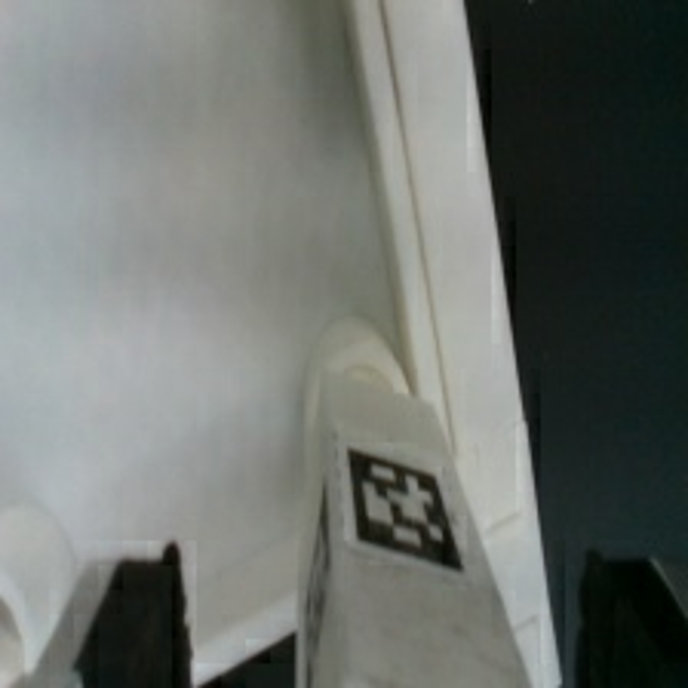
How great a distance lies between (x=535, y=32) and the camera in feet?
0.52

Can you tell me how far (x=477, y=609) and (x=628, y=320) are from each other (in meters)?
0.12

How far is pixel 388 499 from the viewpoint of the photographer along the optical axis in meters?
0.10

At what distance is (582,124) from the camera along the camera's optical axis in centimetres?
16.4

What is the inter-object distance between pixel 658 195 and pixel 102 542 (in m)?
0.20

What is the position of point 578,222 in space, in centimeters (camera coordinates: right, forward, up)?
(7.9, 16.7, 2.2)

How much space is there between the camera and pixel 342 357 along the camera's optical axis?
14.3 cm

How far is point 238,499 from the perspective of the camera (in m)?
0.17

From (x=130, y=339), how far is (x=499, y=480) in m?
0.12

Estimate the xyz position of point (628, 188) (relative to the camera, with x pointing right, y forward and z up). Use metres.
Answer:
(0.096, 0.167, 0.029)

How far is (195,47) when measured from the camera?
0.15 metres

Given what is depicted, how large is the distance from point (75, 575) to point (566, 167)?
182 mm

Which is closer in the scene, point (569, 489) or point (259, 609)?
point (259, 609)

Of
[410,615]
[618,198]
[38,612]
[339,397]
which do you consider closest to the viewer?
[410,615]

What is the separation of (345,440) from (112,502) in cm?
9.8

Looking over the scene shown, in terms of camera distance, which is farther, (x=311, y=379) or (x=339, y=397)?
(x=311, y=379)

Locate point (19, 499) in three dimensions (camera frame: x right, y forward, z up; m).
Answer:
(-0.108, 0.160, -0.030)

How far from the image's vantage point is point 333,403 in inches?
4.51

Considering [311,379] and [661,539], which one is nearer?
[311,379]

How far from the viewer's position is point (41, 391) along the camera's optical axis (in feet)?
0.51

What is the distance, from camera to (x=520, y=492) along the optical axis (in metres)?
0.15

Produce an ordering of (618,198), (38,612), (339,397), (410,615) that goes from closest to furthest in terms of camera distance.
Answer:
(410,615) → (339,397) → (38,612) → (618,198)

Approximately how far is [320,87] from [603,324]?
0.11 meters
